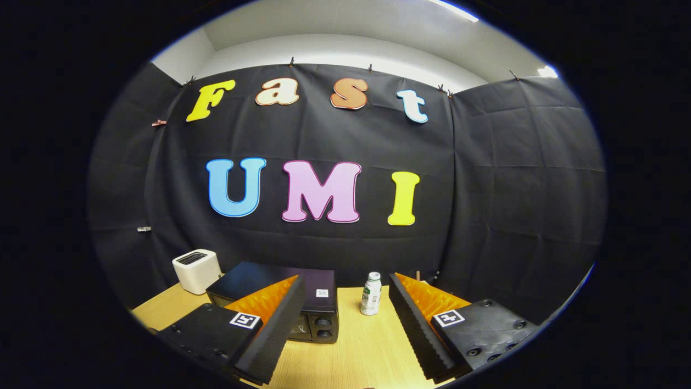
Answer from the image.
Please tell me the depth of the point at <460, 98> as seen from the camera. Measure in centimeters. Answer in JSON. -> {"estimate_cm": 91.9}
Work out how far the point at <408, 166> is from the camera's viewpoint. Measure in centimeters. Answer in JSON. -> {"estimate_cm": 92.5}
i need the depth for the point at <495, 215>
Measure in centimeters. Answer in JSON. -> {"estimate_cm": 69.8}
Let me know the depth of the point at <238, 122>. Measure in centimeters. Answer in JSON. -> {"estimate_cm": 76.7}
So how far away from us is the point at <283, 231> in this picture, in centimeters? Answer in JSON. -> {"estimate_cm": 79.4}
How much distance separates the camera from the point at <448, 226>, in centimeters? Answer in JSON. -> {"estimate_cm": 96.8}
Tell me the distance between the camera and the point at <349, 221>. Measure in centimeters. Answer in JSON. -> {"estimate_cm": 84.8}
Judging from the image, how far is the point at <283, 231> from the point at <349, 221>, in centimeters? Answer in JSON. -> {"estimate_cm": 31.9}
